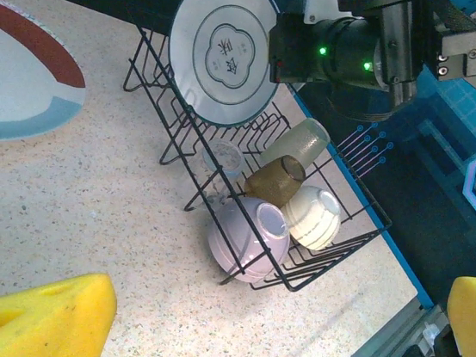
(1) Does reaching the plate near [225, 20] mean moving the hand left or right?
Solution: Left
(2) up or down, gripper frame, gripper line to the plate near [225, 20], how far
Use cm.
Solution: Up by 5.2 cm
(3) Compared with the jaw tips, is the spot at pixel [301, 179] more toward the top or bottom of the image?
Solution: Top
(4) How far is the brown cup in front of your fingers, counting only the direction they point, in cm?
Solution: About 37.2 cm
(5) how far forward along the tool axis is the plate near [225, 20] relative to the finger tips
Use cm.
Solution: About 35.8 cm
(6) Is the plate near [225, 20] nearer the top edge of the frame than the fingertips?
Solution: Yes
